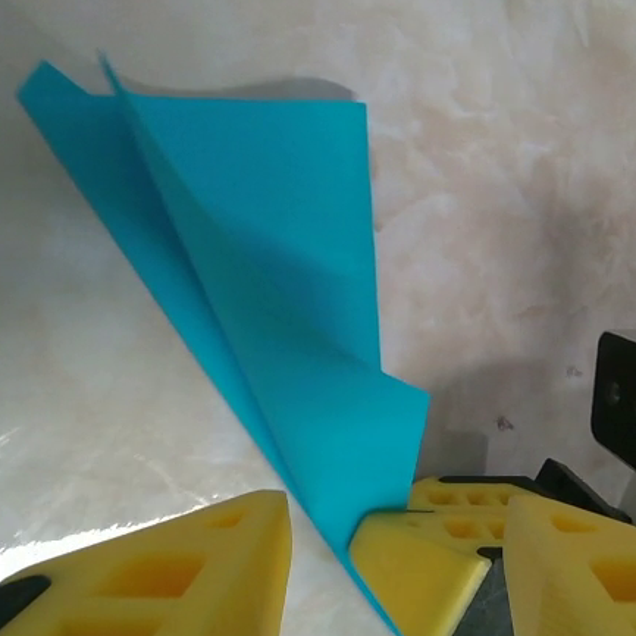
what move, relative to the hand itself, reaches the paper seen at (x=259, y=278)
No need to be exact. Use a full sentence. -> The move that takes the tool tip to the paper seen at (x=259, y=278), in its own frame, is 36 mm to the left, 14 mm up and 67 mm forward.
